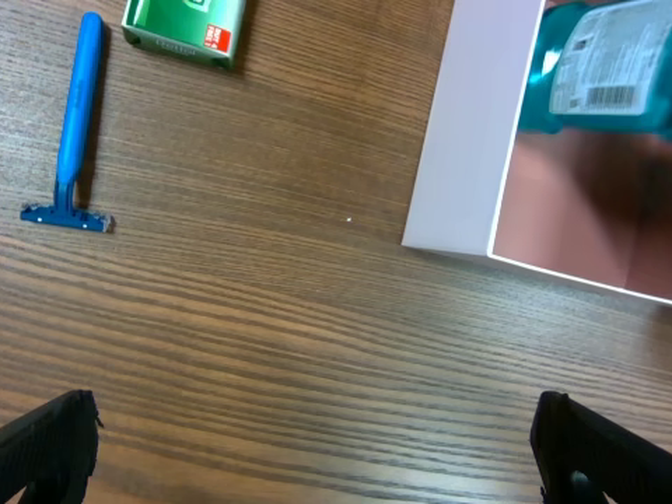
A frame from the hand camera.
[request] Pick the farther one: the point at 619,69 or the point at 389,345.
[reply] point at 389,345
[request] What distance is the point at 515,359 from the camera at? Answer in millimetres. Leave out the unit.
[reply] 328
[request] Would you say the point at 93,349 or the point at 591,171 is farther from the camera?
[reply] point at 591,171
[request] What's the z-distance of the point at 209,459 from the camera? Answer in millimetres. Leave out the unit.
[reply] 271
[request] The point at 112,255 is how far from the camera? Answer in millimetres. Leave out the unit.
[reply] 249
